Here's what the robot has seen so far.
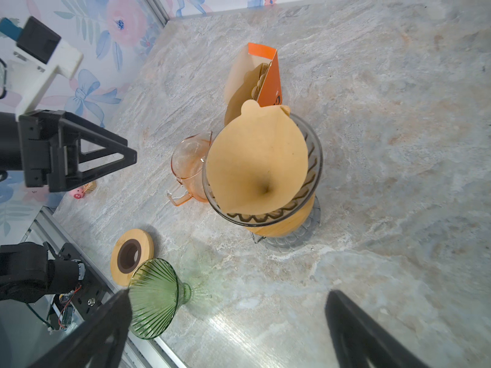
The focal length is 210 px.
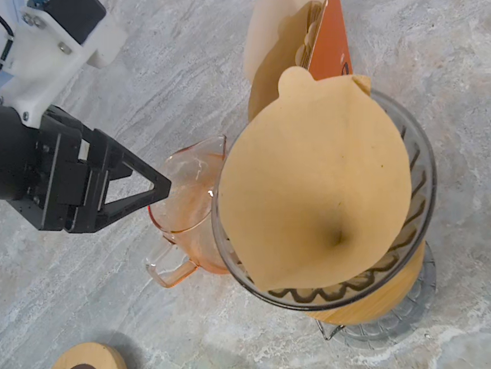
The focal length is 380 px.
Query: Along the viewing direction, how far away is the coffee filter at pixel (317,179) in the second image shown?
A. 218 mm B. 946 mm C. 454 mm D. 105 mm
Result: A. 218 mm
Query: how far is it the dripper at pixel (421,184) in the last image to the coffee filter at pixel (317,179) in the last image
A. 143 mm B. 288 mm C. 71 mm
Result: C. 71 mm
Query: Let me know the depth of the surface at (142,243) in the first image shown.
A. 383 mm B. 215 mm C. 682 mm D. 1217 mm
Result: A. 383 mm
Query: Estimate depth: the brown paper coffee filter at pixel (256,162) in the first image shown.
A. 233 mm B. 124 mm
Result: A. 233 mm
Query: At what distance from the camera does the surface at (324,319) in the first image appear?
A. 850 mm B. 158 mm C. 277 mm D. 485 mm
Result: C. 277 mm
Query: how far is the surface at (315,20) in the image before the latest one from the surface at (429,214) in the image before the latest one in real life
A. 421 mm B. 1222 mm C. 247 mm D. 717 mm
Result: A. 421 mm
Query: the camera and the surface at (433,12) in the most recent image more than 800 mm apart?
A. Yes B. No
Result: B. No
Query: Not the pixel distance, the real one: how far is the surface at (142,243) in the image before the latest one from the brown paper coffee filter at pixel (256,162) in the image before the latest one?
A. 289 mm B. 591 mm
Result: A. 289 mm
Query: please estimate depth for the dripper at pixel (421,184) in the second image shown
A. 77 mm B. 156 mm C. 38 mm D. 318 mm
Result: B. 156 mm
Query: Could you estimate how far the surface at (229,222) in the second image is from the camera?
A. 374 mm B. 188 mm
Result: B. 188 mm
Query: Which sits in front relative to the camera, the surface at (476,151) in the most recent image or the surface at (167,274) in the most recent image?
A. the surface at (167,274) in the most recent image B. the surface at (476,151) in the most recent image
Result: B. the surface at (476,151) in the most recent image
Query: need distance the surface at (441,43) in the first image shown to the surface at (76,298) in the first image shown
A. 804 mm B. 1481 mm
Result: A. 804 mm
